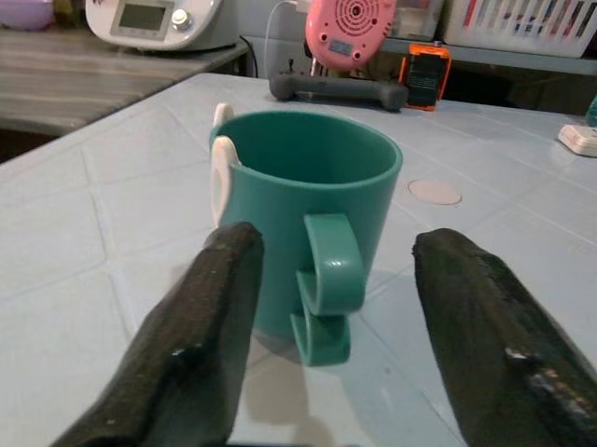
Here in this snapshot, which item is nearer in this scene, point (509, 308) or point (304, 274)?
point (509, 308)

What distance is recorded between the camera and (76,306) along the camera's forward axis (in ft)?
0.659

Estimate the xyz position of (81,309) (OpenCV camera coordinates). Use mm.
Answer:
(-116, 48, 199)

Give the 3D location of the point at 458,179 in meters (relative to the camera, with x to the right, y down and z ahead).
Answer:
(0.163, -0.041, 0.386)

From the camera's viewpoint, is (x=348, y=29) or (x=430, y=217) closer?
(x=430, y=217)

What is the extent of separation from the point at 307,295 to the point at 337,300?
0.82 inches

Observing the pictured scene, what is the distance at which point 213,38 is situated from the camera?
800mm

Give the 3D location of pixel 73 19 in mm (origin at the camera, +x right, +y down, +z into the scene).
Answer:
(-586, -519, 974)

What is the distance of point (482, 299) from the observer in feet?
0.220

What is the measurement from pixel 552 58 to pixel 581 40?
4.4cm

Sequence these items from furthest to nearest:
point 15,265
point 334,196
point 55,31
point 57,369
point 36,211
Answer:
point 55,31, point 36,211, point 15,265, point 57,369, point 334,196

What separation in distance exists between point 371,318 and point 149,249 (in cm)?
14.8

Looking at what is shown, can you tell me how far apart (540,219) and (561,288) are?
0.321 feet

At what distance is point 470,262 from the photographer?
0.252 ft

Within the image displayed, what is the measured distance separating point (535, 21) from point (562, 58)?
77 mm

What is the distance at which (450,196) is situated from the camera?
34.8cm

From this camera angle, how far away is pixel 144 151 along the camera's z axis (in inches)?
14.97

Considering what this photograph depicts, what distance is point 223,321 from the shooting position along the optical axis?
6.2 cm

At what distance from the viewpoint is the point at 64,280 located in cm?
21.6

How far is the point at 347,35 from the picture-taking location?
23.43 inches

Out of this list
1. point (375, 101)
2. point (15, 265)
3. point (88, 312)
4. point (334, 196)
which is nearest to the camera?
point (334, 196)

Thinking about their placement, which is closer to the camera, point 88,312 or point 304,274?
point 304,274

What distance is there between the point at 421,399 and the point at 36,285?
212 mm
